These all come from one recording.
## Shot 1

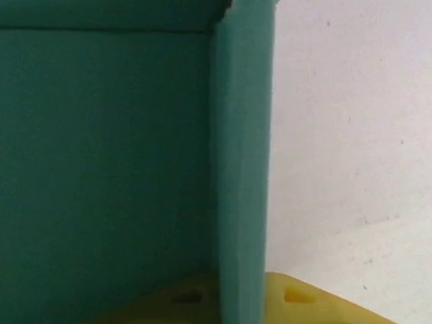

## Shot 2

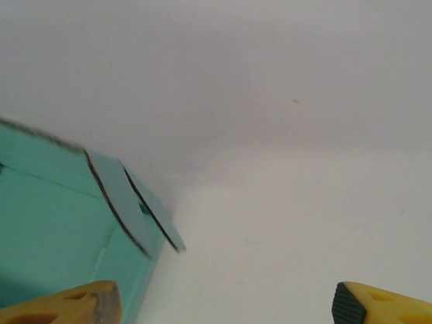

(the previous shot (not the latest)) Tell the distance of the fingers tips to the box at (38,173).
49 millimetres
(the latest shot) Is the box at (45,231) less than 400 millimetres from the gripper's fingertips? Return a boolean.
true
